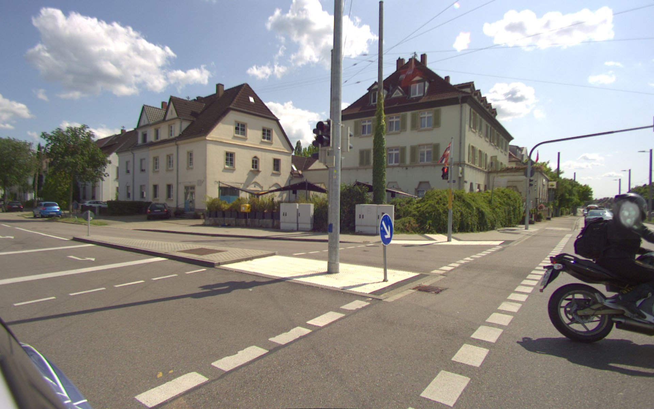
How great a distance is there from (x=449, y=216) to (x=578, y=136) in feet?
31.2

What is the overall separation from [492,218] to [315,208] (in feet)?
32.9

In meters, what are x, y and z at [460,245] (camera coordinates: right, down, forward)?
(5.53, 1.62, 13.56)

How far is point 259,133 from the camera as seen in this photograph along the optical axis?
34.6 m

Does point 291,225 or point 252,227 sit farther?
point 252,227

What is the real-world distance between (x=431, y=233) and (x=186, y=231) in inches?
519

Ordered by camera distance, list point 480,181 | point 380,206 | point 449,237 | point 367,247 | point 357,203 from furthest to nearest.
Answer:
point 480,181, point 357,203, point 380,206, point 449,237, point 367,247

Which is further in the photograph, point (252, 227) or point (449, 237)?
point (252, 227)

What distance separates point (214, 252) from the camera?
370 inches

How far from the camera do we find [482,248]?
1244 cm

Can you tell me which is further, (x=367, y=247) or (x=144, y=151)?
(x=144, y=151)

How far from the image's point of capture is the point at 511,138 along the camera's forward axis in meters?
45.5

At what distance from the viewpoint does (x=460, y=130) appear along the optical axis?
28459 mm

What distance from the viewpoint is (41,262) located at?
8.72 metres

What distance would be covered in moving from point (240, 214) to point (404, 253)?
44.7 feet

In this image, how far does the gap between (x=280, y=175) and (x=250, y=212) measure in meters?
15.8

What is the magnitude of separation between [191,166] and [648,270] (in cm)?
3290

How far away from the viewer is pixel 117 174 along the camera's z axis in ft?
143

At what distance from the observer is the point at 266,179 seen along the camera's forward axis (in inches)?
1392

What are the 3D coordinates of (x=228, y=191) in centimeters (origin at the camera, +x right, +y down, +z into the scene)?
(-995, -121, 3613)

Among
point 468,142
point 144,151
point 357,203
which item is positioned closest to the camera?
point 357,203

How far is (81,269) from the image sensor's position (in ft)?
25.6

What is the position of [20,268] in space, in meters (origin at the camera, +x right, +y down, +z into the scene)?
(-7.10, 1.48, 8.01)
